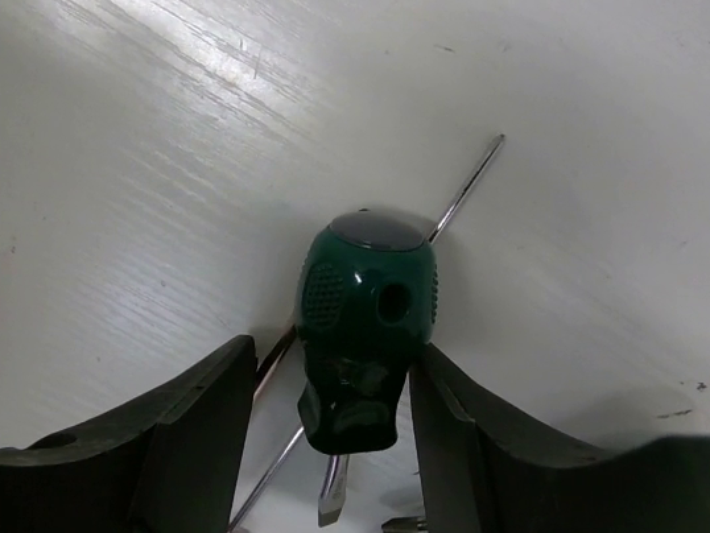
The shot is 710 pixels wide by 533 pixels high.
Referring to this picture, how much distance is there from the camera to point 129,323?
148mm

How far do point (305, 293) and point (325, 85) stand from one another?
52 mm

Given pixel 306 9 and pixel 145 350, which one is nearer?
pixel 306 9

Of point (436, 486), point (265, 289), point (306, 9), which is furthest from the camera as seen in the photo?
point (265, 289)

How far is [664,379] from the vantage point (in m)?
0.15

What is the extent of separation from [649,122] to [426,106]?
5.7 centimetres

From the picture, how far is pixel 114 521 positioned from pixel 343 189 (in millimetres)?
95

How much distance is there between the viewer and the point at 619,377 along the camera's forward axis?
0.15 metres

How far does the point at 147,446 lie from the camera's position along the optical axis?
0.239 feet

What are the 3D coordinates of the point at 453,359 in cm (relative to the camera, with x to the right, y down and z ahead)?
(2.9, 2.7, 15.2)

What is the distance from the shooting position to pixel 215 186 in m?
0.14

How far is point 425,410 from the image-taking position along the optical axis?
0.11 meters

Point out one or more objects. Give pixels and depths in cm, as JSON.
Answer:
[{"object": "stubby green-handled screwdriver", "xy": [366, 325], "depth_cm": 12.1}]

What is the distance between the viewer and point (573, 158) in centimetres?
13.5

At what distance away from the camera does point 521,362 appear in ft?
0.50

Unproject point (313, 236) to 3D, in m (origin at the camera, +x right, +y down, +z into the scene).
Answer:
(-0.011, -0.008, 0.141)

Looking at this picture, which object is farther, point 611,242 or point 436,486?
point 611,242

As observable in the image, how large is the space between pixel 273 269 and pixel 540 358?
0.269ft
